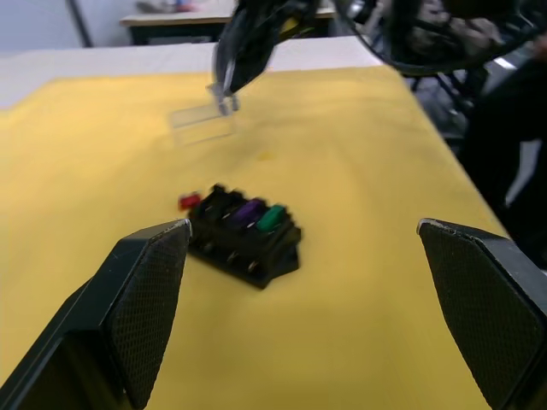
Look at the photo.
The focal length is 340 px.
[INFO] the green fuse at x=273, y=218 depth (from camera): 17.9 cm
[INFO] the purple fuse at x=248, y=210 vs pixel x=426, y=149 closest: the purple fuse at x=248, y=210
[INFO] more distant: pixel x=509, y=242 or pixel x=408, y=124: pixel x=408, y=124
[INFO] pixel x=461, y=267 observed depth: 7.9 cm
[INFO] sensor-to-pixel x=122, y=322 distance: 6.1 cm
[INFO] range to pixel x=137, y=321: 6.5 cm
